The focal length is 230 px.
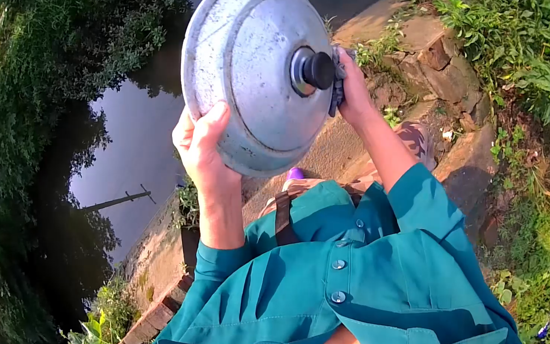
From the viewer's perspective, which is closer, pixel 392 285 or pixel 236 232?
pixel 392 285

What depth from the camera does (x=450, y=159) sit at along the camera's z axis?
81.6 cm

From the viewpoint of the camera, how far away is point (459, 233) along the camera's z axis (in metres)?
0.210

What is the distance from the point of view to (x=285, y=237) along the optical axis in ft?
1.085

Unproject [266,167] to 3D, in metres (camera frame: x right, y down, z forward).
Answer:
(-0.010, -0.005, 0.272)

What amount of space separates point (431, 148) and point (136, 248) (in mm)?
2079

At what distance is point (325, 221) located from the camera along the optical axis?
323 millimetres

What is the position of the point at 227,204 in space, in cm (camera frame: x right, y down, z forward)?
(-5.5, 3.7, 25.9)

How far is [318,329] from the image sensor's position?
0.489 ft

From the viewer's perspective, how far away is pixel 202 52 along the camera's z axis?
0.169m

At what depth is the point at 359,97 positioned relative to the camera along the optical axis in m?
0.308

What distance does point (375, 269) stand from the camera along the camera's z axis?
0.624 feet

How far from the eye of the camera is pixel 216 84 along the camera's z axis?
18.2 cm

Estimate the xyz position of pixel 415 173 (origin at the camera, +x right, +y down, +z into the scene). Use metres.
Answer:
(0.192, -0.001, 0.270)

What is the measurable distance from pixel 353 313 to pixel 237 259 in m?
0.180

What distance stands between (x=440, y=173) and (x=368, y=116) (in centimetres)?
79.3

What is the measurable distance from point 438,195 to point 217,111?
0.284 m

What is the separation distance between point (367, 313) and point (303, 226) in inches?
7.20

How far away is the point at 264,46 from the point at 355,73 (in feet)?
0.581
